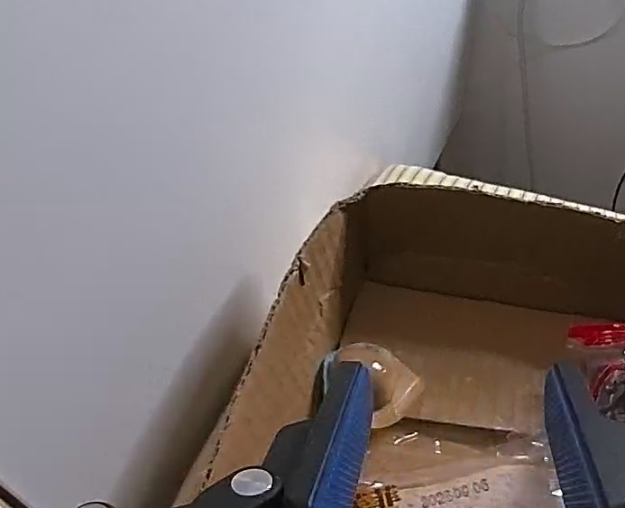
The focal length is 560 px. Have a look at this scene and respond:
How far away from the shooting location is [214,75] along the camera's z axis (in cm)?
18.9

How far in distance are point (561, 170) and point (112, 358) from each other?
611 mm

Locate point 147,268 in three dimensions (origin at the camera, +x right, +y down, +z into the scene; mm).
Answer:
(-57, 5, 183)

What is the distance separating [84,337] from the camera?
0.159m

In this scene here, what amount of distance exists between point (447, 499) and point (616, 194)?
59.1cm

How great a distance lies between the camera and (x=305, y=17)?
0.235 meters

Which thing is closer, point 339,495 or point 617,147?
point 339,495

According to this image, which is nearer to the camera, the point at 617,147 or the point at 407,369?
the point at 407,369

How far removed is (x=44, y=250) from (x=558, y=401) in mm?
128

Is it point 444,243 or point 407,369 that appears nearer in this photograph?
point 407,369

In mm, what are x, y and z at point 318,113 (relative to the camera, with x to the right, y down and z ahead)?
(2, -72, 281)

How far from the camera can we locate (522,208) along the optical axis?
9.29 inches

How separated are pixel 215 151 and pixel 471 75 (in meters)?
0.501

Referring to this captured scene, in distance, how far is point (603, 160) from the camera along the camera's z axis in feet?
1.976

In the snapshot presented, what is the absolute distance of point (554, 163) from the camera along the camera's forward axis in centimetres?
63.5

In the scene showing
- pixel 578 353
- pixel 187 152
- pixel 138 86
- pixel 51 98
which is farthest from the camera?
pixel 578 353

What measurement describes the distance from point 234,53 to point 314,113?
0.285ft

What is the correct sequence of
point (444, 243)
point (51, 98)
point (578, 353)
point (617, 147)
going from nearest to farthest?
point (51, 98)
point (578, 353)
point (444, 243)
point (617, 147)

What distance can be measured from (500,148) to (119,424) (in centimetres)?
59.5

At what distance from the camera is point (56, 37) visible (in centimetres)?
11.9

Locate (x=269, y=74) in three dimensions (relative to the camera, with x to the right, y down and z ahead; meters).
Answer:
(-0.020, -0.074, 0.224)

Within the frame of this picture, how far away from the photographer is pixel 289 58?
0.235 metres

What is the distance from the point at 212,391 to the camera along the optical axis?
0.797 ft
